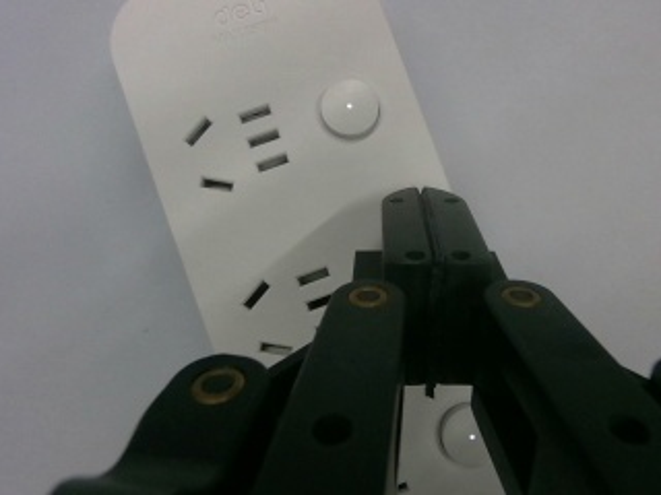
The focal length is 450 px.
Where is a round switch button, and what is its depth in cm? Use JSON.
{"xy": [350, 102], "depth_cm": 11.0}
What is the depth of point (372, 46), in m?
0.11
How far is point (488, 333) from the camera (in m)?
0.07
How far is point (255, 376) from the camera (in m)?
0.06
